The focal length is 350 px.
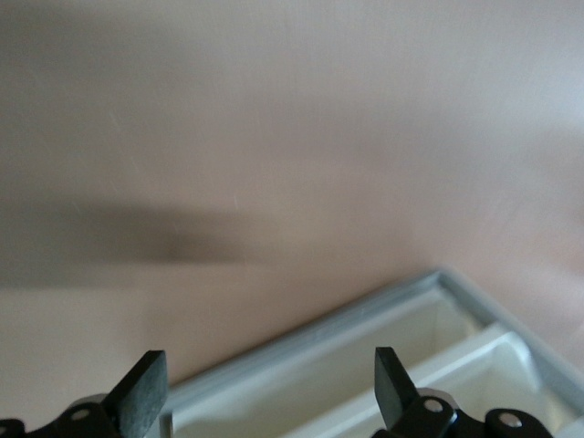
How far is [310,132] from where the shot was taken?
215mm

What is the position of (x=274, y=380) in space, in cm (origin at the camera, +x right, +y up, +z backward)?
(-1.7, -12.8, -28.8)

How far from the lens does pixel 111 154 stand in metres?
0.183

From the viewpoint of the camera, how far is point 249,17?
17.2 cm

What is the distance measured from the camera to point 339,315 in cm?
30.8

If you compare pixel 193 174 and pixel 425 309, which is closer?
pixel 193 174

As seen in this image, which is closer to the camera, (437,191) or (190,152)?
(190,152)

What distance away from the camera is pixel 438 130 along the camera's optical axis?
24.8 centimetres

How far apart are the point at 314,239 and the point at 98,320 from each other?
0.517 ft

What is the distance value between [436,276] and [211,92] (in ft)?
0.817

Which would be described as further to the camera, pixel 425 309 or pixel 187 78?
pixel 425 309

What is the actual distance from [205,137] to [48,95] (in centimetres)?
7.3

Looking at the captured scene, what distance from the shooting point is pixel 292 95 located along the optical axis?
200mm

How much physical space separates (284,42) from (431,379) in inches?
9.33

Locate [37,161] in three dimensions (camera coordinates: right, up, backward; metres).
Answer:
(-0.127, 0.031, -0.173)

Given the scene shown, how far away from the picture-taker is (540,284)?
0.427 m

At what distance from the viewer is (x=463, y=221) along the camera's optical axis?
311mm

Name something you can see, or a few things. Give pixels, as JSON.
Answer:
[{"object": "lowest drawer", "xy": [270, 394]}]
